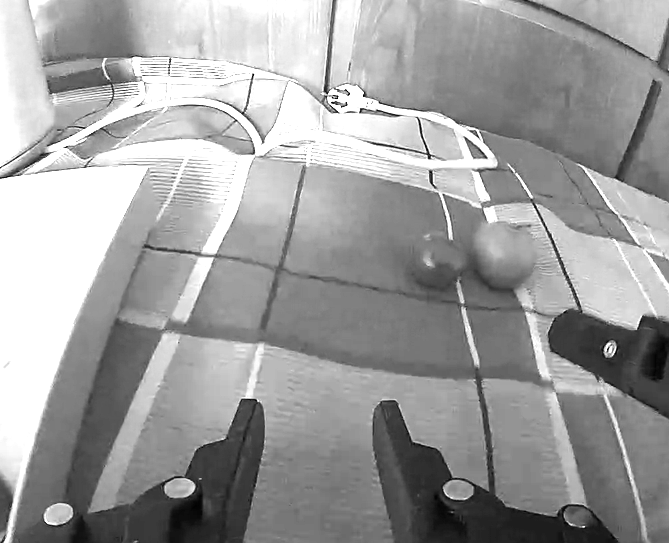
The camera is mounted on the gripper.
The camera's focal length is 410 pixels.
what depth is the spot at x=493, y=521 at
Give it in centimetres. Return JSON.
{"value_cm": 6.2}
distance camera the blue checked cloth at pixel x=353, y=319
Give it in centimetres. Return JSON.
{"value_cm": 18.3}
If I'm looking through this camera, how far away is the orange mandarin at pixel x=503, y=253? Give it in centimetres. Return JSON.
{"value_cm": 20.6}
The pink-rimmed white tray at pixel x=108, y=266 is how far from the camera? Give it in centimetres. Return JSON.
{"value_cm": 14.4}
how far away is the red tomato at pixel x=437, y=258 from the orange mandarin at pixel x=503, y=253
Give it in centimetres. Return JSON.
{"value_cm": 3.9}
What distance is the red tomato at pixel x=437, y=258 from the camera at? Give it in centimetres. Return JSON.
{"value_cm": 20.2}
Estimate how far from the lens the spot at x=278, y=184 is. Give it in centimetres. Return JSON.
{"value_cm": 24.5}
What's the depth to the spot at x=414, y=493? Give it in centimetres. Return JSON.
{"value_cm": 7.4}
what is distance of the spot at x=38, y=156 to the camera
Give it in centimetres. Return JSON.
{"value_cm": 26.7}
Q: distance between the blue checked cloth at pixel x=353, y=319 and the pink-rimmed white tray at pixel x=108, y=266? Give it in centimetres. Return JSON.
{"value_cm": 10.9}
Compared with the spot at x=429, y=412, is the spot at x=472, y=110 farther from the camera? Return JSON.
{"value": true}
